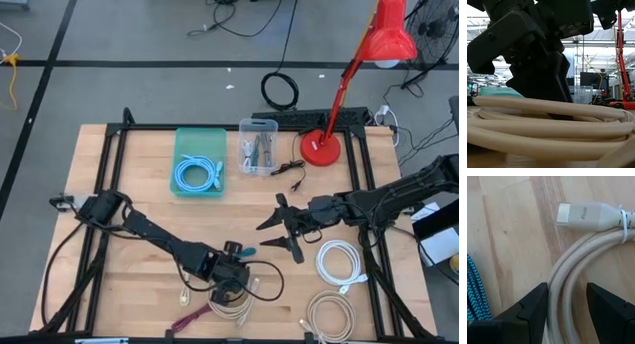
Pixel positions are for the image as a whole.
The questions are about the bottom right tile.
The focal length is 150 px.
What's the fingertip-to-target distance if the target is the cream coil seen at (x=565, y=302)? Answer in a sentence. The gap between the jaw tips and the cream coil seen at (x=565, y=302) is about 0.014 m.
